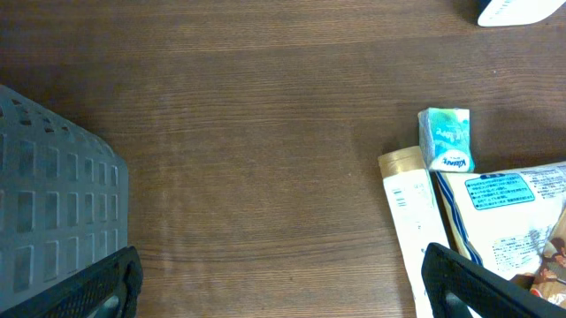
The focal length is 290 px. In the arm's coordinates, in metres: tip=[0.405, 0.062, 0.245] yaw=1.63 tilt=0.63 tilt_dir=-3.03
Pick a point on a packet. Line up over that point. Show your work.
Packet: at (504, 204)
Spot straight below the gripper: (292, 223)
Offset right in the picture ≈ 0.225 m
Offset up in the picture ≈ 0.022 m
Picture right, in the arm's axes = (cos(yaw), sin(yaw)) = (cos(1.63), sin(1.63)) = (-0.059, 0.998)
Picture up, in the arm's axes = (-sin(yaw), cos(yaw)) = (-0.998, -0.059)
Move = offset right × picture right + offset up × picture up = 0.225 × (-0.059, 0.998) + 0.022 × (-0.998, -0.059) = (-0.035, 0.223) m
Target = tip + move = (0.405, 0.062) + (-0.035, 0.223) = (0.370, 0.285) m
Distance to move = √((-0.035)² + 0.223²) = 0.226 m
Lined up before the move (within 0.02 m)? 0.226 ≥ 0.02, so no
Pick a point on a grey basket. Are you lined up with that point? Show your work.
Grey basket: at (64, 171)
Spot straight below the gripper: (292, 223)
Offset right in the picture ≈ -0.181 m
Offset up in the picture ≈ 0.045 m
Picture right, in the arm's axes = (cos(yaw), sin(yaw)) = (cos(1.63), sin(1.63)) = (-0.059, 0.998)
Picture up, in the arm's axes = (-sin(yaw), cos(yaw)) = (-0.998, -0.059)
Move = offset right × picture right + offset up × picture up = -0.181 × (-0.059, 0.998) + 0.045 × (-0.998, -0.059) = (-0.034, -0.183) m
Target = tip + move = (0.405, 0.062) + (-0.034, -0.183) = (0.371, -0.121) m
Distance to move = √((-0.034)² + (-0.183)²) = 0.186 m
Lined up (within 0.02 m)? 0.186 ≥ 0.02, so no
